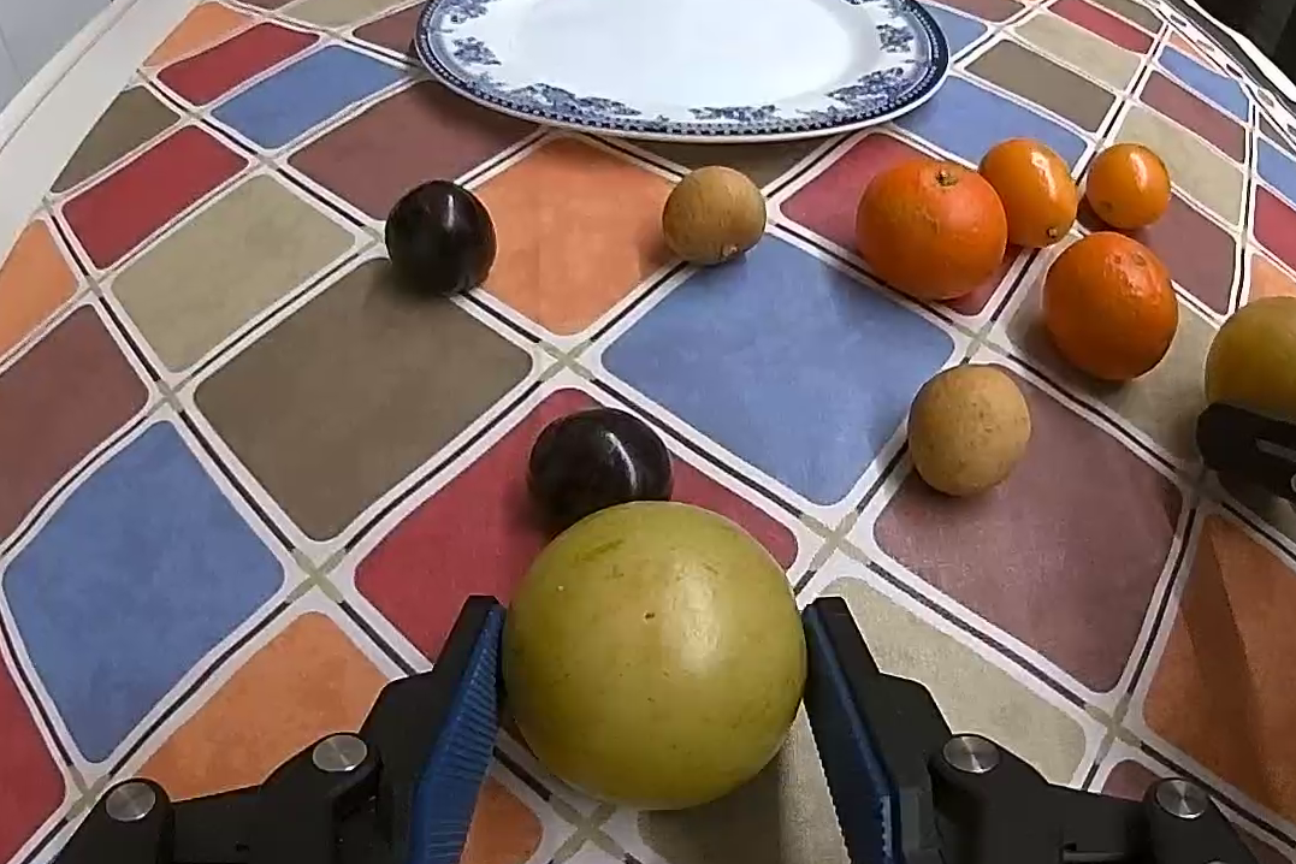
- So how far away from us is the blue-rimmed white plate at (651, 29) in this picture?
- Roughly 27.6 cm.
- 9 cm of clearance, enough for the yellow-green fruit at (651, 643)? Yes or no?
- Yes.
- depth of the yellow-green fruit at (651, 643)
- Roughly 9.2 cm.
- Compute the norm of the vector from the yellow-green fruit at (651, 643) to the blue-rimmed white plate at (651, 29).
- Roughly 26.6 cm.
